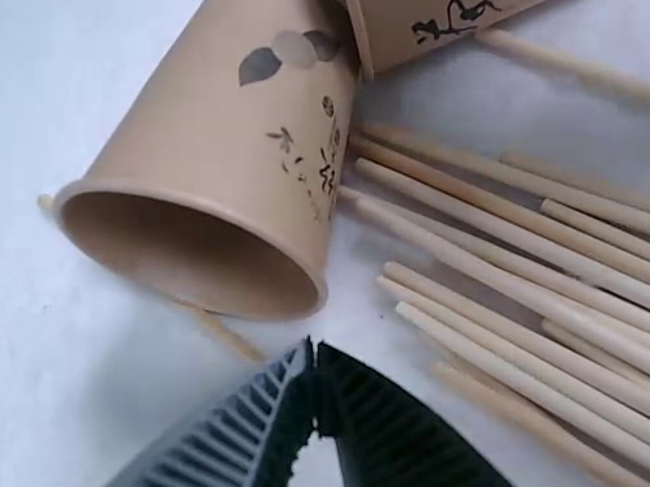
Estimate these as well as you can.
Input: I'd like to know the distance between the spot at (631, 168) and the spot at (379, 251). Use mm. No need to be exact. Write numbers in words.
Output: seventy millimetres
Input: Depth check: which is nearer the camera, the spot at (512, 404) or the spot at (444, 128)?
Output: the spot at (512, 404)
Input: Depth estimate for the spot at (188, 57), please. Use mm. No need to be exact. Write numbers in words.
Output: one hundred thirty-nine millimetres
